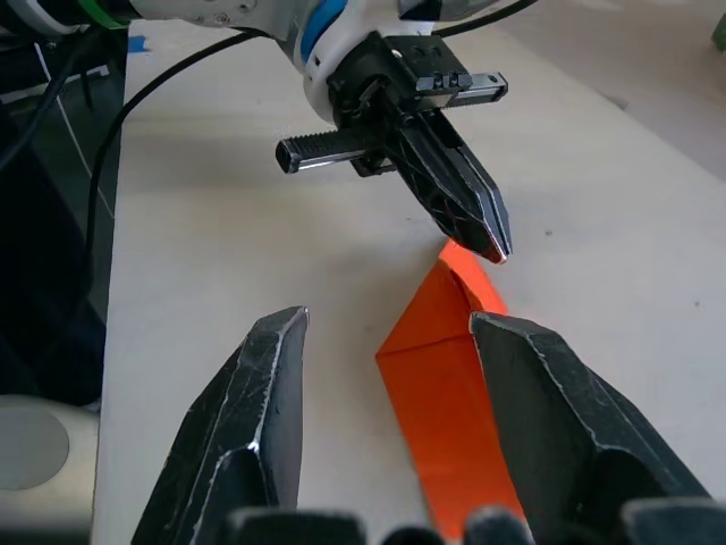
Is pixel (412, 232) more in the foreground than pixel (635, 119)? Reply YES or NO. YES
Find the distance between pixel (152, 330) and the camera. [centimeters] Round it. 20 cm
Which of these two is further from the camera: pixel (626, 413), pixel (420, 56)? pixel (420, 56)
Looking at this photo, what's the depth of pixel (406, 332)? [centimeters] Round it. 19 cm
how far away is pixel (152, 330) from pixel (406, 332)
[centimeters] Round it. 12 cm
Depth reading at pixel (351, 386)? [centimeters] Round it. 19 cm
